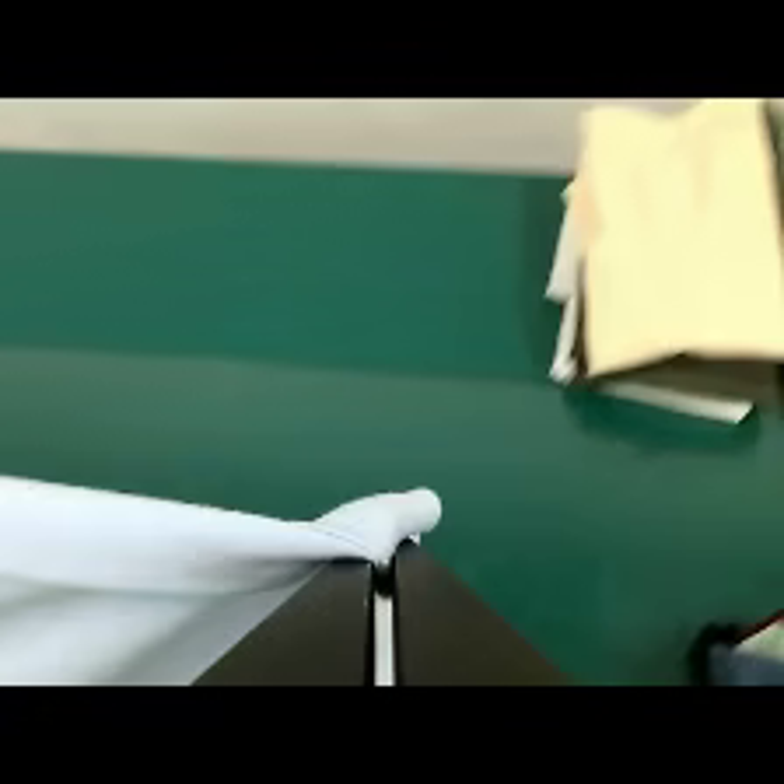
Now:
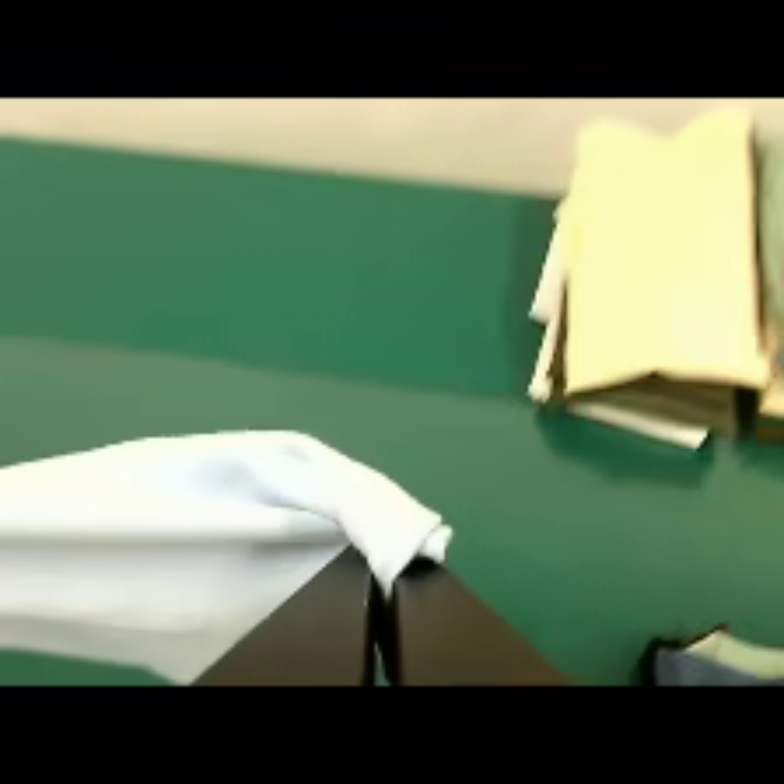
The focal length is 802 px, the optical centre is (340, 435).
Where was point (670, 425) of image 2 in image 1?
[707, 400]
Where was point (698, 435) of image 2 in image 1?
[739, 410]
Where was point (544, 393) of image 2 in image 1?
[567, 375]
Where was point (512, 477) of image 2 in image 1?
[539, 467]
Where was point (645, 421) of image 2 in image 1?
[680, 397]
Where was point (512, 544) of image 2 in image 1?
[542, 540]
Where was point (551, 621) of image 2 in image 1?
[587, 621]
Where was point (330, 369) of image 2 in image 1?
[340, 363]
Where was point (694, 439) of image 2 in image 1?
[735, 414]
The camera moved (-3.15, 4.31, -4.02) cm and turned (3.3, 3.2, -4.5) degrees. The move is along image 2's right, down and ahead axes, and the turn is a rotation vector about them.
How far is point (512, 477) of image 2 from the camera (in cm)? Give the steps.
In image 1: (539, 467)
Lens distortion: small
Without the rotation = (539, 467) rotated by (-3.3, -3.2, 4.5) degrees = (488, 526)
Shift in y = 526 - 477 = 49 px
Pixels from centre = 526 - 435 = 91 px
Depth = (focal length * move down - pixels from centre * move ahead) / shift = (802 * 4.31 - 91 * (-4.02)) / 49 = (3456.62 - (-365.82)) / 49 = 3822.44 / 49 = 78.0 cm
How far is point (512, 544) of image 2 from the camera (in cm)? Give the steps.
In image 1: (542, 540)
Lens distortion: small
Without the rotation = (542, 540) rotated by (-3.3, -3.2, 4.5) degrees = (486, 600)
Shift in y = 600 - 544 = 56 px
Pixels from centre = 600 - 435 = 165 px
Depth = (focal length * move down - pixels from centre * move ahead) / shift = (802 * 4.31 - 165 * (-4.02)) / 56 = (3456.62 - (-663.3)) / 56 = 4119.92 / 56 = 73.6 cm
